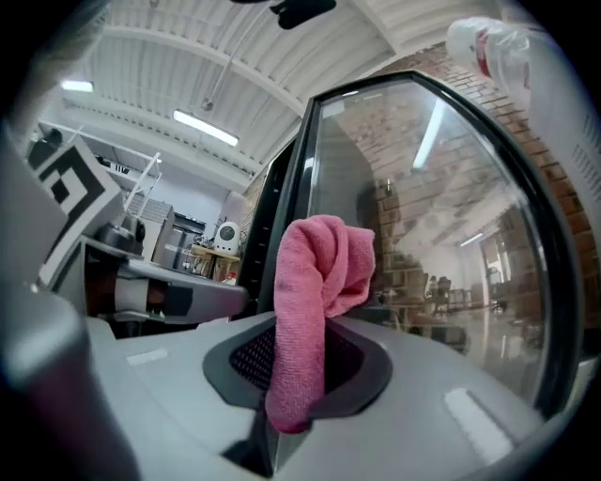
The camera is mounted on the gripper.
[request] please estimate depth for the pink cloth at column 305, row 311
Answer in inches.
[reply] 2.9 in
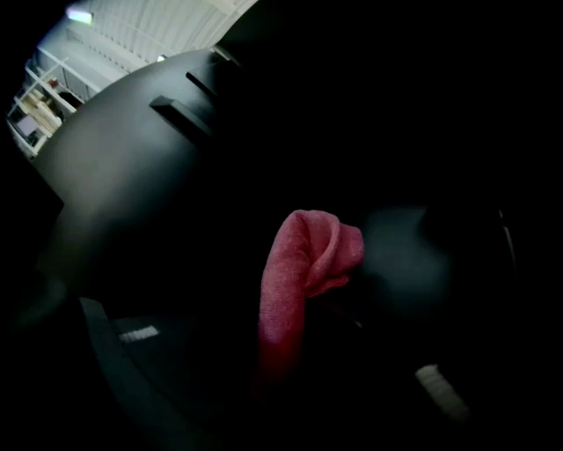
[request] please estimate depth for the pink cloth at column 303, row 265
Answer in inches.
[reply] 3.1 in
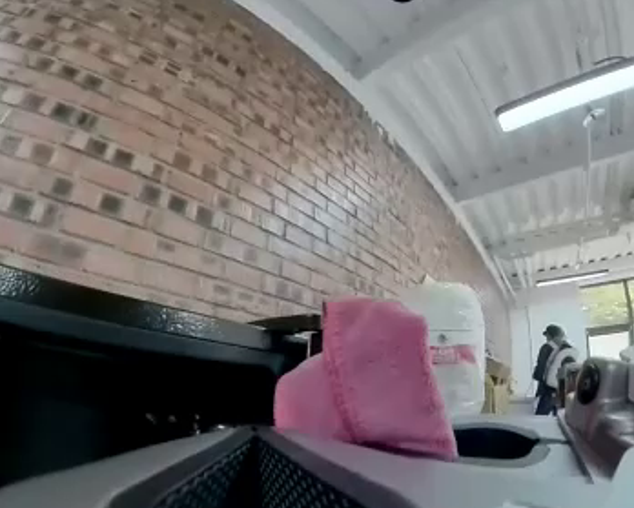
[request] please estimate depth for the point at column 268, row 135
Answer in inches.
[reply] 34.6 in
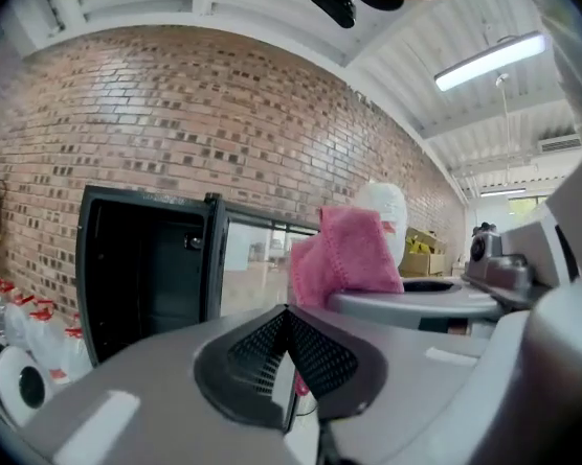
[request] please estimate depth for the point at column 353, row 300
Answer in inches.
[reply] 3.2 in
